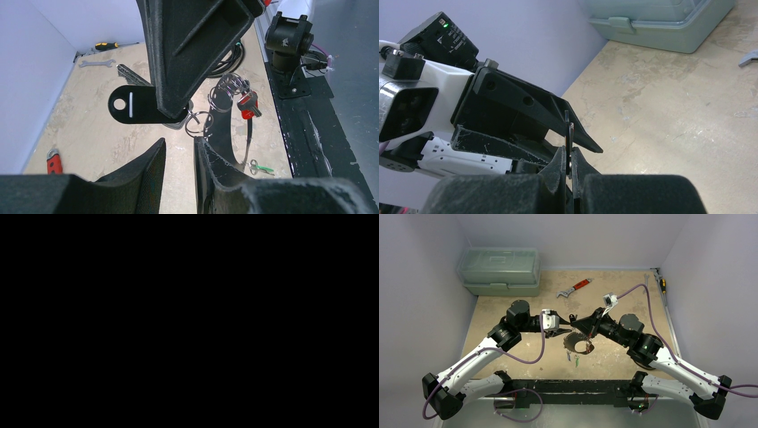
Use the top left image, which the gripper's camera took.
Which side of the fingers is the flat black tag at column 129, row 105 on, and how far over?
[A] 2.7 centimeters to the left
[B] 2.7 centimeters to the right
A
